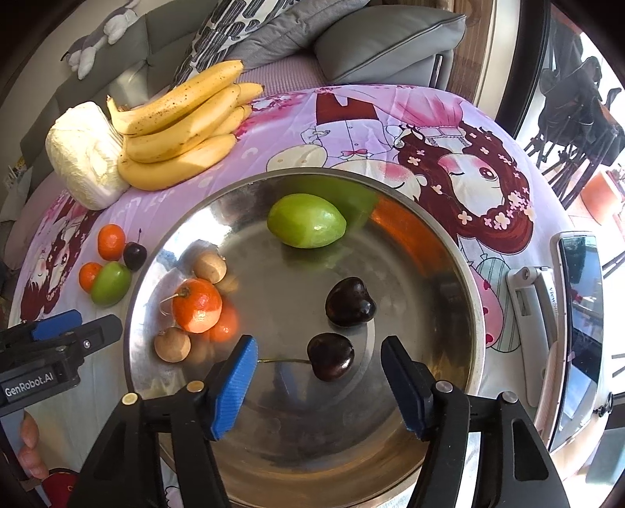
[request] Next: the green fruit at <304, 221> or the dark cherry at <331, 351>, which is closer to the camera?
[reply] the dark cherry
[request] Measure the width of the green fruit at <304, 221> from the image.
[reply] 37 millimeters
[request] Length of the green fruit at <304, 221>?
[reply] 54 millimeters
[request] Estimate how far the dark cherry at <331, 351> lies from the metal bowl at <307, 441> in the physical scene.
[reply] 61 millimeters
